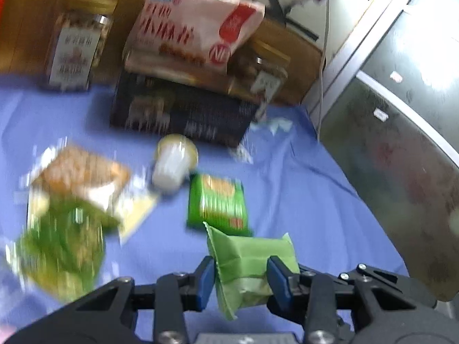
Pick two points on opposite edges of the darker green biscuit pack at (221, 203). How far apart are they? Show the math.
Actual span ≈ 6.3 cm
Opposite edges: (188, 201), (246, 206)
Span in the image = √((246 - 188)² + (206 - 201)²) = 58 px
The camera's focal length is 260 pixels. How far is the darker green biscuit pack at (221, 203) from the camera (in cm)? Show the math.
Depth = focal length · actual span / span in the image = 260 · 6.3 / 58 = 28.2 cm
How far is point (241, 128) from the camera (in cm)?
38.1
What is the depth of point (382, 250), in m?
0.43
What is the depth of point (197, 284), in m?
0.10
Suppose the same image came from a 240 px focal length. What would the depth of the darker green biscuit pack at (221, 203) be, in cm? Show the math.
Depth = focal length · actual span / span in the image = 240 · 6.3 / 58 = 26.1 cm
